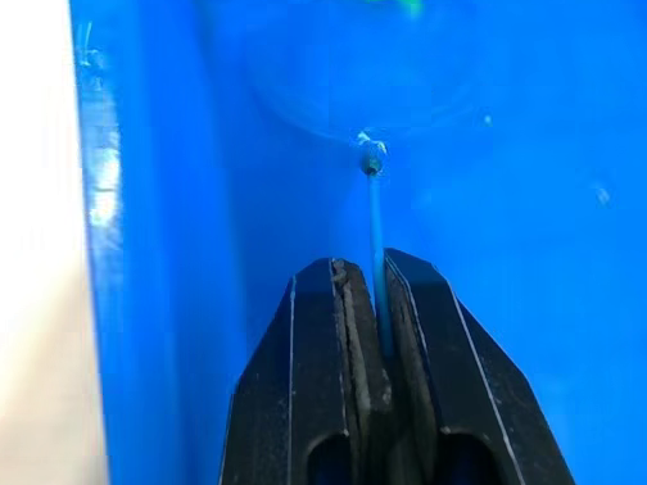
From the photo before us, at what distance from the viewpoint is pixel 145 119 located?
88 millimetres

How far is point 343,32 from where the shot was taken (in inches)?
5.94

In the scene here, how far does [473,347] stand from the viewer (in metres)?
0.07

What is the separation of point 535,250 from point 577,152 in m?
0.03

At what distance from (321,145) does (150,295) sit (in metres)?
0.08

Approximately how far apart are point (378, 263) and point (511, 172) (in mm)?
79

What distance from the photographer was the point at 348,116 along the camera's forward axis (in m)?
0.15

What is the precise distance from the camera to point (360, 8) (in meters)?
0.15

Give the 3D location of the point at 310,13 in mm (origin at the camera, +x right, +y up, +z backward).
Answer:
(-4, 69, -150)

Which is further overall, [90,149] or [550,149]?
[550,149]

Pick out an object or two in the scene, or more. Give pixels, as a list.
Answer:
- small round hoop net (342, 64)

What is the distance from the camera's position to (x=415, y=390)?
0.06 m

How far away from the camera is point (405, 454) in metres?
0.06

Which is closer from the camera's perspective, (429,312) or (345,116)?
(429,312)

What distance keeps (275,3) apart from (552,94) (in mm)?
88

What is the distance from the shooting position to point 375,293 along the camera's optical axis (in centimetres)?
8.3

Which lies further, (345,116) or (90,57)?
(345,116)

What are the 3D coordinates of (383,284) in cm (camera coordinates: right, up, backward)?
(1.0, -0.7, -8.2)
